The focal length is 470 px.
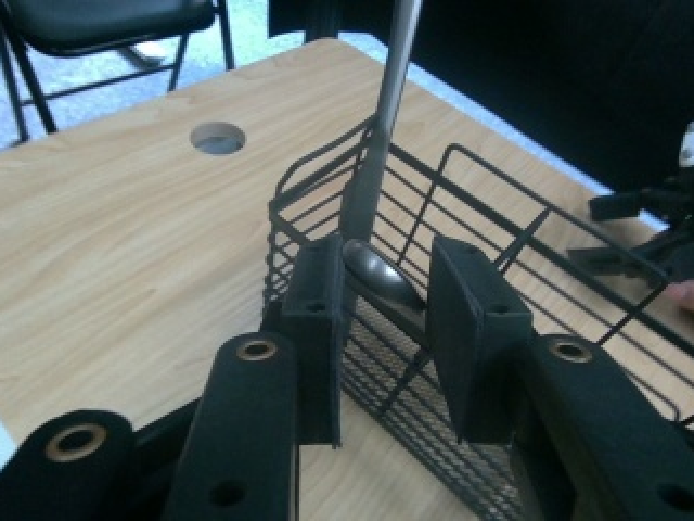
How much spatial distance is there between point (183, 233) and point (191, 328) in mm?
84

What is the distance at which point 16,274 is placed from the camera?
308 mm

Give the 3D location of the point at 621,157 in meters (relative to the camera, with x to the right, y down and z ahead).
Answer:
(0.693, -0.260, 1.189)

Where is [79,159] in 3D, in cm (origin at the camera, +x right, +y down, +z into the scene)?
(-22.0, -8.3, 38.3)

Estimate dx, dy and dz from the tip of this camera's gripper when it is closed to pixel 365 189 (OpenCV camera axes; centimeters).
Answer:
(0.1, -4.6, 14.2)

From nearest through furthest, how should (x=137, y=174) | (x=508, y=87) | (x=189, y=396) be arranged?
(x=189, y=396)
(x=137, y=174)
(x=508, y=87)

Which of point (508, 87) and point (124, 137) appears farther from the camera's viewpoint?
point (508, 87)

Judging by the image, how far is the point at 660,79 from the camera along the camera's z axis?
1048 millimetres

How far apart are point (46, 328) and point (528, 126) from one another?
1.331m

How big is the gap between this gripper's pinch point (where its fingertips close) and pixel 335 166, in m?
0.140

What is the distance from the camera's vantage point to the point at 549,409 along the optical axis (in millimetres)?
62

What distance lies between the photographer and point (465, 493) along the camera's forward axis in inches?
10.31

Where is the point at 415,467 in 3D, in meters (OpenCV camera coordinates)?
(0.040, 0.121, 0.274)

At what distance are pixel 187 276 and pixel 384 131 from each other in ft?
0.573

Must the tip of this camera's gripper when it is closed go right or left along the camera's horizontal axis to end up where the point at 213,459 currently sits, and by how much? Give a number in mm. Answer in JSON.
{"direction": "left", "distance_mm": 23}

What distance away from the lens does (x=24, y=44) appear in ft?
2.701

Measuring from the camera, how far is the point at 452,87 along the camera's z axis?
145.9 centimetres

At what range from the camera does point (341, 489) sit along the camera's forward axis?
0.260m

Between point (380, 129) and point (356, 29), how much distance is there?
1477 mm

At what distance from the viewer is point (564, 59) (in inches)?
46.34

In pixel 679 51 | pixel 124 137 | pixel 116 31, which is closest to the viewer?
pixel 124 137

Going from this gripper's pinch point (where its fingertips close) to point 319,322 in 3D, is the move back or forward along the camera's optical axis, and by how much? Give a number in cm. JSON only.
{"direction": "back", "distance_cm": 3.9}

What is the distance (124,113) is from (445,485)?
40.4 centimetres

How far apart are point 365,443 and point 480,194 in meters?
0.263

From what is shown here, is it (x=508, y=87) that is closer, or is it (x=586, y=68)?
(x=586, y=68)

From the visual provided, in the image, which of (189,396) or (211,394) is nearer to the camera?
(211,394)

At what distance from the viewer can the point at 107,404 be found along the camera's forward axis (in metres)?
0.266
